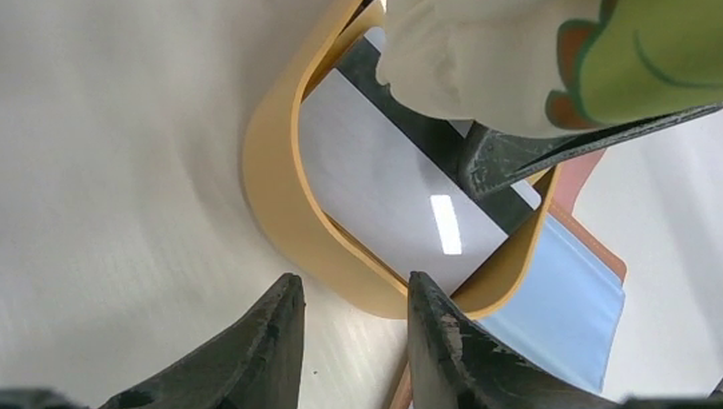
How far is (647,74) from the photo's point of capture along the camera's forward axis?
7.8 cm

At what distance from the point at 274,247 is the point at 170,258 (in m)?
0.04

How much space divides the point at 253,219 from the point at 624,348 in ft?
0.70

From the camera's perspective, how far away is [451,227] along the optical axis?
204mm

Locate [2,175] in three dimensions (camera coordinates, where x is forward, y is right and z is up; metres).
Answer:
(0.153, -0.096, 0.008)

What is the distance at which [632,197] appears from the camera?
32.7 centimetres

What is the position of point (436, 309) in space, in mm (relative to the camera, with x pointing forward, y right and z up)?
(113, 15, -21)

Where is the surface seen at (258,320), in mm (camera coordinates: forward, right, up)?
(108, -19, -22)

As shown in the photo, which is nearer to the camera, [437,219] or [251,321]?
[251,321]

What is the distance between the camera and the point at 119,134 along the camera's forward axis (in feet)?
0.57

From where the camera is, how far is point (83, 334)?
15.7cm

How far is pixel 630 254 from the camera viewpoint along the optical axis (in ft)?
1.03

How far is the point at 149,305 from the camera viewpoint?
0.17 meters

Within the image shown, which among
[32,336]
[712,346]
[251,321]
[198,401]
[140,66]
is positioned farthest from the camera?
[712,346]

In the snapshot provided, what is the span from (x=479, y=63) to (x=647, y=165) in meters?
0.28

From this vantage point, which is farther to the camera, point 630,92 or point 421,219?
point 421,219

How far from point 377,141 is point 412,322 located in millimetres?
82

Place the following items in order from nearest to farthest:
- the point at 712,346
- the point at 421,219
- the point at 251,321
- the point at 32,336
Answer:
the point at 251,321 < the point at 32,336 < the point at 421,219 < the point at 712,346

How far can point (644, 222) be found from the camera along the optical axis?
1.081 ft

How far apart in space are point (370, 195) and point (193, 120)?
63 millimetres

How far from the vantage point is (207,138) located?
0.19 meters

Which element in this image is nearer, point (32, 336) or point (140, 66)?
point (32, 336)
